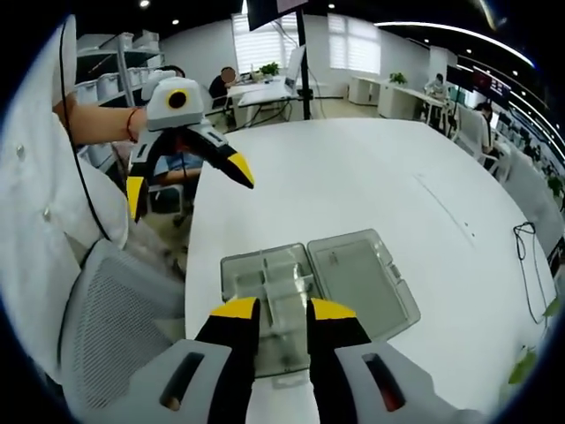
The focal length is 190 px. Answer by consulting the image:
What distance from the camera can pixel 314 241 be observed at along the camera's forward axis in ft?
0.84

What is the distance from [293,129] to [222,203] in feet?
1.45

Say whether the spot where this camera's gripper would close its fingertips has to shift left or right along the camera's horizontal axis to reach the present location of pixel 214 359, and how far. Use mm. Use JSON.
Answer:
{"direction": "left", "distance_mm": 29}

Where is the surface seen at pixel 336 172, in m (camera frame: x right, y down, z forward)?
(0.132, -0.107, 0.437)

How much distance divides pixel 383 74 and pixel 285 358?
5.99 meters

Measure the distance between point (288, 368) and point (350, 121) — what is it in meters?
0.87

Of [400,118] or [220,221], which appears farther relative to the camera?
[400,118]

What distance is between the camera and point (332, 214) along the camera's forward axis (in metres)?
0.34

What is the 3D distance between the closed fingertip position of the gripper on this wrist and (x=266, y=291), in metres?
0.14

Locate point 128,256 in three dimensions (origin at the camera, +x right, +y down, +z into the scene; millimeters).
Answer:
(-210, 55, 185)

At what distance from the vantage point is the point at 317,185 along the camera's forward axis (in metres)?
0.41

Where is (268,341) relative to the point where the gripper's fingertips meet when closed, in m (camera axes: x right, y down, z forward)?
(-0.022, 0.097, 0.074)

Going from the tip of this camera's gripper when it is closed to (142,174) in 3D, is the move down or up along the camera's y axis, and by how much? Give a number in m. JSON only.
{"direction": "up", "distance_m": 0.106}

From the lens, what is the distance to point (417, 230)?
29.5 centimetres

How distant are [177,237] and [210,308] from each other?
1.28m

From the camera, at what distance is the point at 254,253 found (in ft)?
0.81

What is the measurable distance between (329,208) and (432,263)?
226 millimetres

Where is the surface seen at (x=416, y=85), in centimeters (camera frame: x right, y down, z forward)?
(357.9, -352.6, 309.4)

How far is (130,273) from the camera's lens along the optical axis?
0.595 ft

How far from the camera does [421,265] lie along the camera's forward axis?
0.25 meters

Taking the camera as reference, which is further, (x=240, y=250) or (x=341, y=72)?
(x=341, y=72)

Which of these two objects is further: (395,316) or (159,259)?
(159,259)

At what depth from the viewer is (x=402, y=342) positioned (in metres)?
0.17

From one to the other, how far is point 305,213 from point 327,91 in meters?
5.05

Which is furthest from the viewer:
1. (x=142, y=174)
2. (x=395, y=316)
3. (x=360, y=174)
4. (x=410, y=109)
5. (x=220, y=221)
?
(x=410, y=109)

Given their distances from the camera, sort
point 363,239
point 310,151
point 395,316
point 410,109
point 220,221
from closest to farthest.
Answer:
point 395,316, point 363,239, point 220,221, point 310,151, point 410,109

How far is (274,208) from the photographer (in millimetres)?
367
